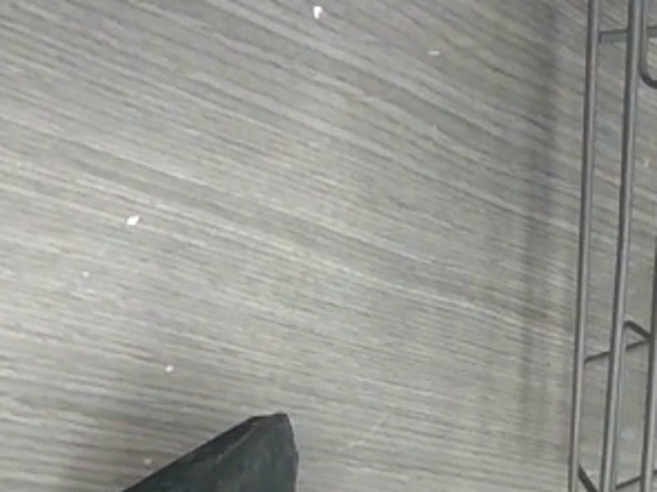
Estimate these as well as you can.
What's the camera's distance to the point at [76, 179] in mm?

261

Pick the farther one: the point at [524, 283] or the point at [30, 355].

point at [524, 283]

From the camera, how far is the point at [562, 161] in mm?

311

